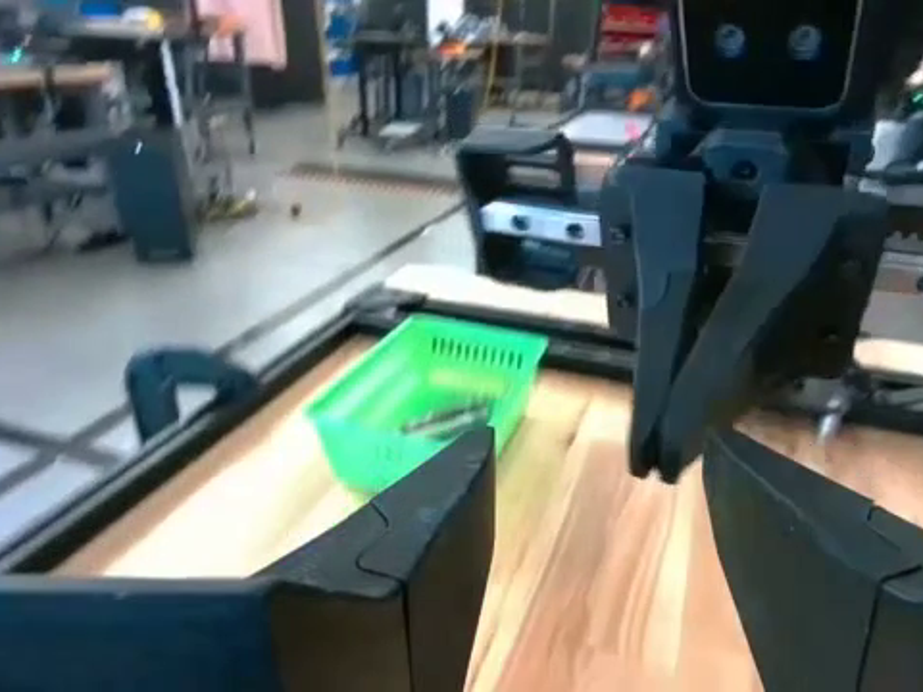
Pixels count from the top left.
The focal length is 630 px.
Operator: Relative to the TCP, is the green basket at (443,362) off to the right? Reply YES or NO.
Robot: NO
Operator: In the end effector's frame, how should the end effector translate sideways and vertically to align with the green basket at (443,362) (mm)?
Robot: left 98 mm / down 123 mm
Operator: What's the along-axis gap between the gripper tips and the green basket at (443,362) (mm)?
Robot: ~368 mm
